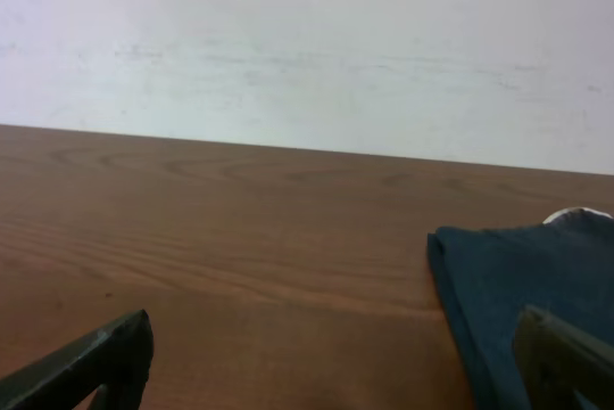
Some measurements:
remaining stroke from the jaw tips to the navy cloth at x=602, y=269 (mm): 187
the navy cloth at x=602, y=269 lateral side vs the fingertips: right
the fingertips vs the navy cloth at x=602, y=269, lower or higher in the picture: lower
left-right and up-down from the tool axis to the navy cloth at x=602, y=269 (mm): 228 to the right; 107 down
